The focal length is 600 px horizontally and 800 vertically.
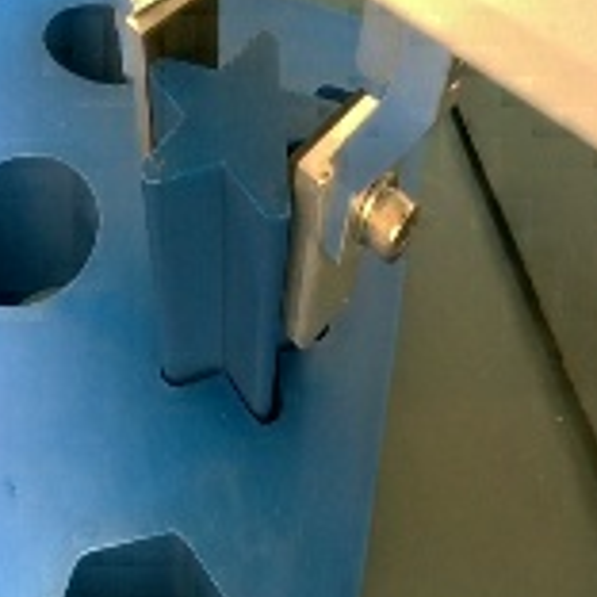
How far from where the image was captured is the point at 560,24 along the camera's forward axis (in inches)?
2.78

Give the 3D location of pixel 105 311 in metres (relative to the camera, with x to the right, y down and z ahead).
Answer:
(-0.052, 0.003, 0.156)

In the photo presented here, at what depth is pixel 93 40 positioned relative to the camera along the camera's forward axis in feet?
0.72

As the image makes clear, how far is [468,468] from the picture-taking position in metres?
0.21

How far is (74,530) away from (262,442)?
0.05 m

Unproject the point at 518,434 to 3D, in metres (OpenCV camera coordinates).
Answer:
(0.077, 0.036, 0.220)

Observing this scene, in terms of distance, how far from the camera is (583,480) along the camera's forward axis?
8.50 inches

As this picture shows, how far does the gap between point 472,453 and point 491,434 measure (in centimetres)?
1.0

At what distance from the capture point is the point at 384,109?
10.0 cm

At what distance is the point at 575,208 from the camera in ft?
0.80

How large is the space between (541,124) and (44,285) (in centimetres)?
20.2

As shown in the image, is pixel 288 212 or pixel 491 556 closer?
pixel 288 212

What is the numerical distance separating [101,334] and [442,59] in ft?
0.33

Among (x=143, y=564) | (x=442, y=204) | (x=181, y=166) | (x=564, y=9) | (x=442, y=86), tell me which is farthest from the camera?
(x=442, y=204)

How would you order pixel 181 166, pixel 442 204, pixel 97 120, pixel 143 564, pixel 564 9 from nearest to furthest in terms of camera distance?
pixel 564 9
pixel 181 166
pixel 143 564
pixel 97 120
pixel 442 204

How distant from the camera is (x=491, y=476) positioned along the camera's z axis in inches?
8.28

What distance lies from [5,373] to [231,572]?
68 mm

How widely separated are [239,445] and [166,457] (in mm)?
18

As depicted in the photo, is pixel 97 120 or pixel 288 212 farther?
pixel 97 120

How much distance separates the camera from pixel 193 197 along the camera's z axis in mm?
116

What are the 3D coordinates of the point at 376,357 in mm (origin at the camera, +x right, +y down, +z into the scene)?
(21, 12, 164)

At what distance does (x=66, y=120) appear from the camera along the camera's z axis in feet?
0.61

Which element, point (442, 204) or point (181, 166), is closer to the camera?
point (181, 166)
